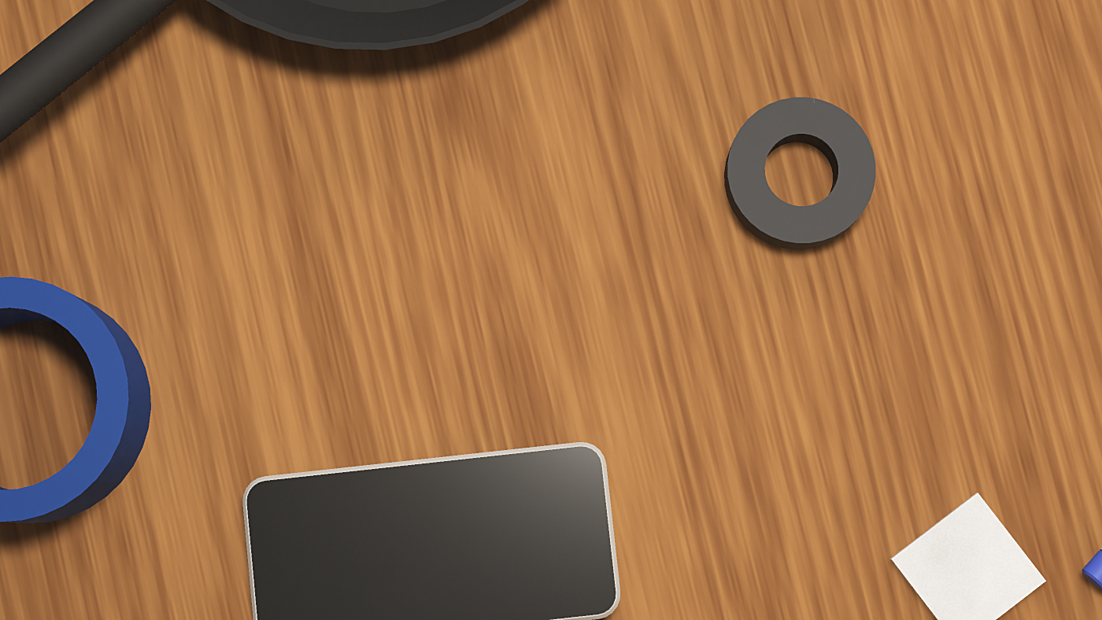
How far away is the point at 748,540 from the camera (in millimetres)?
911

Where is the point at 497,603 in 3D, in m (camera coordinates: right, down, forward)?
(-0.023, 0.126, 0.901)

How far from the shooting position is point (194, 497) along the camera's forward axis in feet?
3.00

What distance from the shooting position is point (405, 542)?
90.4cm

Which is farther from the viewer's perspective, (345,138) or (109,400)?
(345,138)

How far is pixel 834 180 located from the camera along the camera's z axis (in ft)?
3.02

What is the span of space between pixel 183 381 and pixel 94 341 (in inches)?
2.27

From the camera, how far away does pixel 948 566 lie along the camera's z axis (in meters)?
0.91

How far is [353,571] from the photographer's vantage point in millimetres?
903

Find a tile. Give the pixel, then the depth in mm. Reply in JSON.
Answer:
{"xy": [968, 566], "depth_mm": 905}

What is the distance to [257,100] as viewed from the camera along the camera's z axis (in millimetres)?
935

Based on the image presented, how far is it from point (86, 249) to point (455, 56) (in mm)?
184

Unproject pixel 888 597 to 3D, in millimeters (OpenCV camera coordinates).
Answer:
(146, 125, 908)

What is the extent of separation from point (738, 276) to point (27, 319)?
0.31m

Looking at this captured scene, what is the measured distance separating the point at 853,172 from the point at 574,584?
21.5 cm

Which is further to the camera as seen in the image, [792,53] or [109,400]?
[792,53]

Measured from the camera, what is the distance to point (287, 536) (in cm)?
90.4
